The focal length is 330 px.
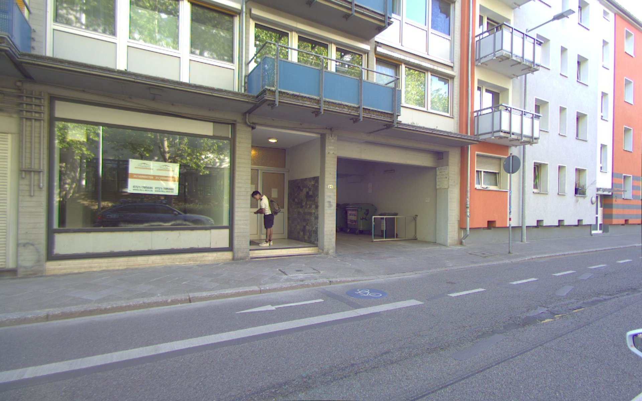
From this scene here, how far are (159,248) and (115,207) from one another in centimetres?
1401

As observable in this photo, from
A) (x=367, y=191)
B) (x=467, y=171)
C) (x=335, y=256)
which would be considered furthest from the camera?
(x=367, y=191)

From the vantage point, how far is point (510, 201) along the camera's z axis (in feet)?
45.6

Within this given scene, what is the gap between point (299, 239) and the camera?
418 inches

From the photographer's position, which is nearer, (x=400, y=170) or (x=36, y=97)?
(x=36, y=97)

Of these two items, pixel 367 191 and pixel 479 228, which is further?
pixel 367 191

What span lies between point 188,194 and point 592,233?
20.5 m

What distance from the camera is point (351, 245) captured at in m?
10.6

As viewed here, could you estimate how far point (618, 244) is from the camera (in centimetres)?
1373

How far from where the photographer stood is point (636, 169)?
817 inches

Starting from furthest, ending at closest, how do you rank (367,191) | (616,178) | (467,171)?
(616,178) > (367,191) > (467,171)

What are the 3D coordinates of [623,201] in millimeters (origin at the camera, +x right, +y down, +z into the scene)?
(18110, -87, 19845)

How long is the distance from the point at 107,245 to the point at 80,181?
569cm

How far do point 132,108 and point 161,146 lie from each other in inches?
104

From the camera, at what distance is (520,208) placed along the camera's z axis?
45.6 feet

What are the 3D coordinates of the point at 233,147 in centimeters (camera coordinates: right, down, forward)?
(-223, -132, 815)

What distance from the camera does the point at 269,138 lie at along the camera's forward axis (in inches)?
393

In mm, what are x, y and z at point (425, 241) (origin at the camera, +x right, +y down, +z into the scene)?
(3759, 1377, 12137)

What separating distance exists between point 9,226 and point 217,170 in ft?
14.2

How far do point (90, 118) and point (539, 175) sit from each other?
1724 centimetres

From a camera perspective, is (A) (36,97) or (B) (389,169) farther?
(B) (389,169)

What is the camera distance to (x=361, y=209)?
50.1ft

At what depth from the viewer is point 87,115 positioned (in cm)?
672
